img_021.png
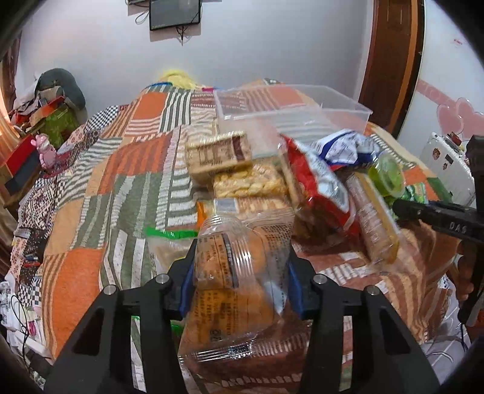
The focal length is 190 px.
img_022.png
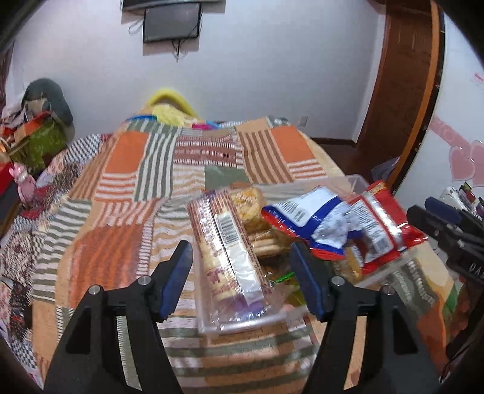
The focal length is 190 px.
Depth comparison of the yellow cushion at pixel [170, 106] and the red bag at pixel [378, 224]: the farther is the yellow cushion.
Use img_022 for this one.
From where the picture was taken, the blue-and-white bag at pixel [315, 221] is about 15.4 centimetres away.
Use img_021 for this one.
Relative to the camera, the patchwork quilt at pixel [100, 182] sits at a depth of 29.3 centimetres.
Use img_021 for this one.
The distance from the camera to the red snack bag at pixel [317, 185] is 13.4 centimetres.
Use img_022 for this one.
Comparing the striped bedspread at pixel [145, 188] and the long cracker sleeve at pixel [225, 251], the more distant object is the striped bedspread.
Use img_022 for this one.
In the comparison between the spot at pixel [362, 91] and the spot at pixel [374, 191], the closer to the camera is the spot at pixel [374, 191].
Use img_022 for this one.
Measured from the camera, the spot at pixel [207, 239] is 15.4 centimetres away.
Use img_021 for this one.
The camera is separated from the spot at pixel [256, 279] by 8.5 centimetres.
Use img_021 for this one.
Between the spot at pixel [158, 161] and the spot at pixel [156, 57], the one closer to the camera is the spot at pixel [158, 161].
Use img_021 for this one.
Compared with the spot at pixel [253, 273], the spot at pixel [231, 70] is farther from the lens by 126.7 centimetres.
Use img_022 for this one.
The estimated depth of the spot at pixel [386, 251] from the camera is 15.5 centimetres.
